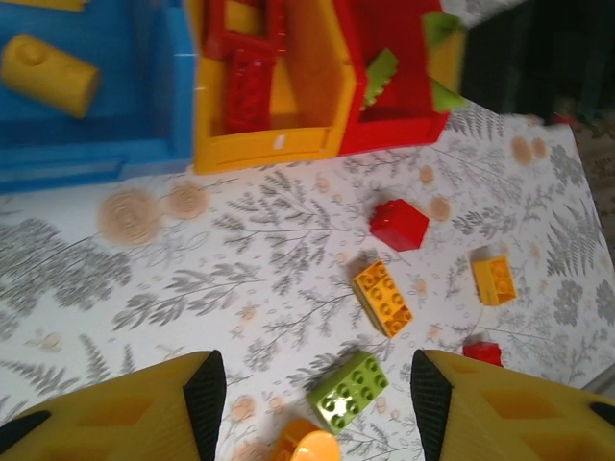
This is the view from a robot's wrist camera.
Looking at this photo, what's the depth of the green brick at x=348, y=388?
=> 11.6 in
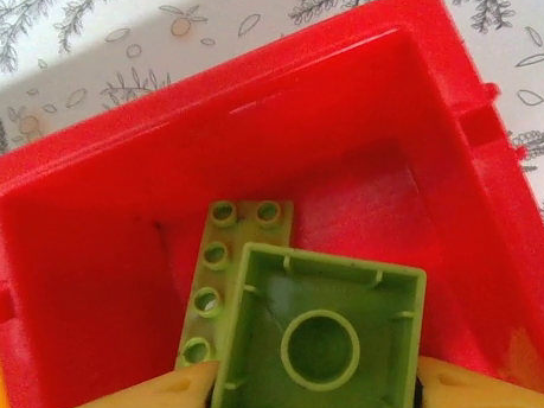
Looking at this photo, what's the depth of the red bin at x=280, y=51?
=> 4.0 in
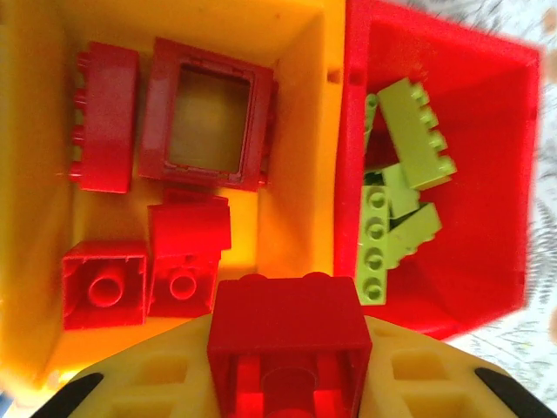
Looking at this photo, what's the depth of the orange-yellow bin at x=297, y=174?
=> 5.9 in
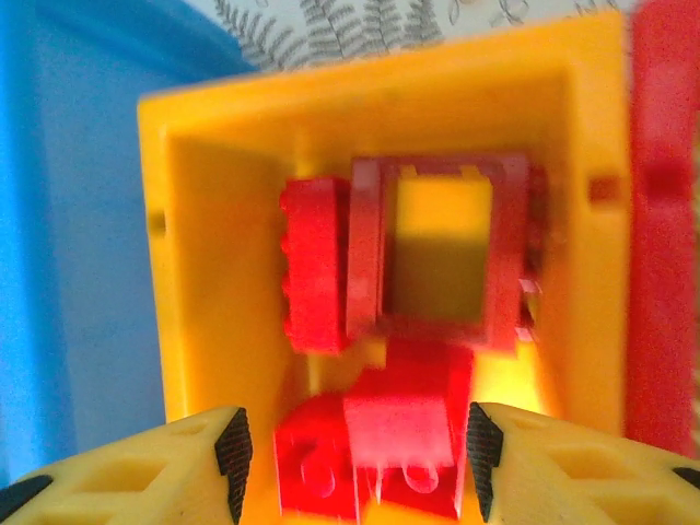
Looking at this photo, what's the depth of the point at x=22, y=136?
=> 3.7 in
